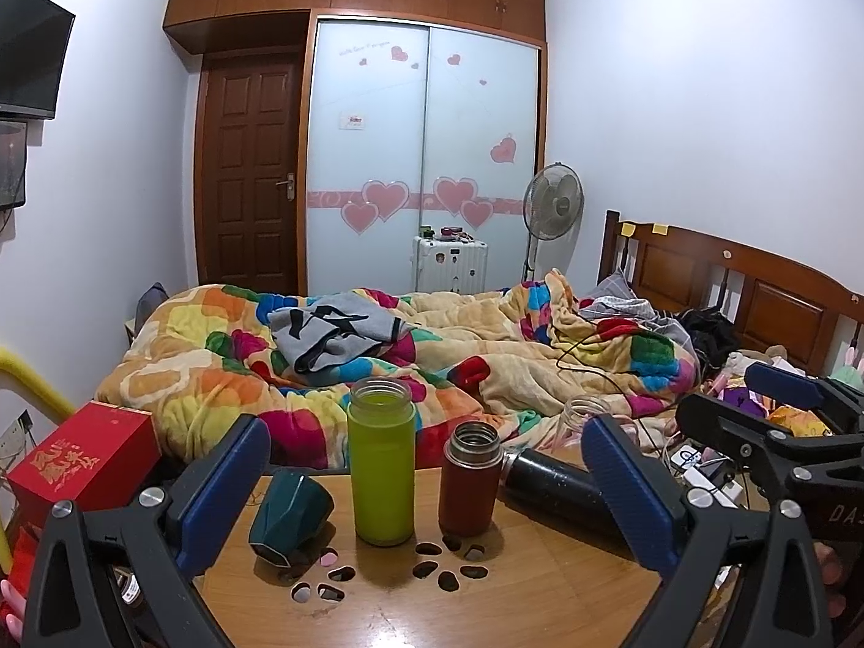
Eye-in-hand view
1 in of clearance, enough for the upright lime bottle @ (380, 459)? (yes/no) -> No.
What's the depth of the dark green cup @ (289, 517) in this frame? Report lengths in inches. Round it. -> 12 in.
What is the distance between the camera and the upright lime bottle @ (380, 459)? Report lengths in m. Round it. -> 0.31 m.
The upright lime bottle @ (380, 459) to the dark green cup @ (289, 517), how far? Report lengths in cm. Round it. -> 11 cm.
